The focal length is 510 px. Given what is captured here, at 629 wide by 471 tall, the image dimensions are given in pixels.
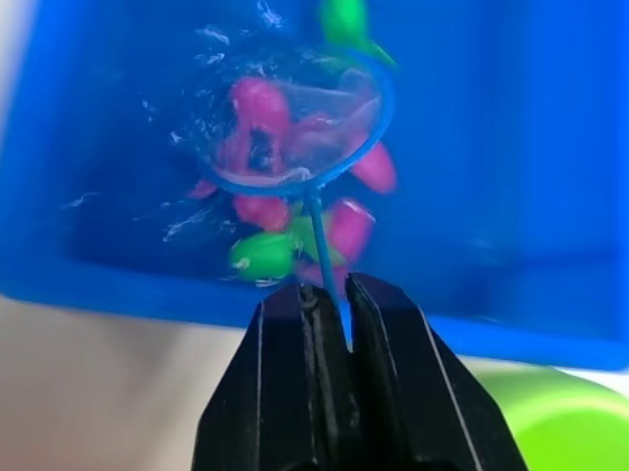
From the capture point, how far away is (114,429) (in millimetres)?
186

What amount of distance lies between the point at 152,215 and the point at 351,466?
13.9 centimetres

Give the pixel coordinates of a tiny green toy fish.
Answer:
[264, 256]

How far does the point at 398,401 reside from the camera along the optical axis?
0.06 m

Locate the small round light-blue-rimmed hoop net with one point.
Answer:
[295,118]

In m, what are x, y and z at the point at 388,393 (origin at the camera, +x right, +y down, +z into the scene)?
(0.009, 0.019, 0.062)

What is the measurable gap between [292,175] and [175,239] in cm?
4.8

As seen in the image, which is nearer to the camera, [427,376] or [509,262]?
[427,376]

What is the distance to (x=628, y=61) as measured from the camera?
193mm

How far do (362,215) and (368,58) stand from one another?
0.211ft

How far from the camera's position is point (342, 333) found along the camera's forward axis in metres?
0.08

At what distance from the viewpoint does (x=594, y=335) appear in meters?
0.18

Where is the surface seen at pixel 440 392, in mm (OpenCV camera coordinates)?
(15, 19, 63)

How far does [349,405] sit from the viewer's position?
64 millimetres

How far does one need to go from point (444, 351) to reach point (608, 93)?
17.4cm

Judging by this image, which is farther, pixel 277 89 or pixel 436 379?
pixel 277 89

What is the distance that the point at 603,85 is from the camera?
0.20 m

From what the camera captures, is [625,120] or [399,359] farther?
[625,120]

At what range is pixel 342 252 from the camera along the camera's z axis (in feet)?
0.65
